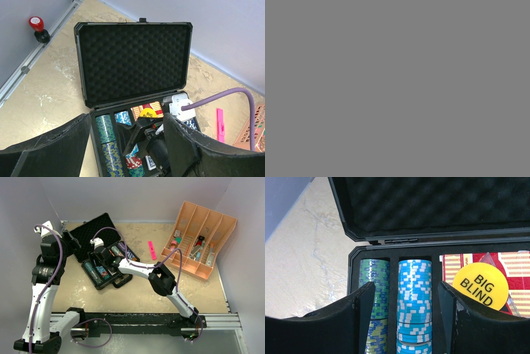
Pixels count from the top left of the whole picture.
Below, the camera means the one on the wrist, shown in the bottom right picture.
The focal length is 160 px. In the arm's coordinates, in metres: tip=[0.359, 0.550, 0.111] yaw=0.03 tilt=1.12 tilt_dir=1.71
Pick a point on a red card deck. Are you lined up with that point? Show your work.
Red card deck: pixel (523, 271)
Going straight down, the gripper lands at: (411, 286)
Gap right in the picture ~ 0.112 m
Gap up in the picture ~ 0.014 m
Picture right, in the arm's axes = (cos(yaw), sin(yaw)) = (cos(0.03), sin(0.03)) = (1.000, 0.030)
Picture up, in the arm's axes = (-sin(yaw), cos(yaw)) = (-0.030, 1.000)
Move = gap right * picture right + gap up * picture up = 0.112 * (1.000, 0.030) + 0.014 * (-0.030, 1.000) = (0.112, 0.017) m
Target = tip + move = (0.359, 0.550) + (0.112, 0.017) = (0.471, 0.567) m
Distance to move = sqrt(0.112**2 + 0.017**2) = 0.113 m
Lined up (within 0.02 m)? 0.113 >= 0.02, so no
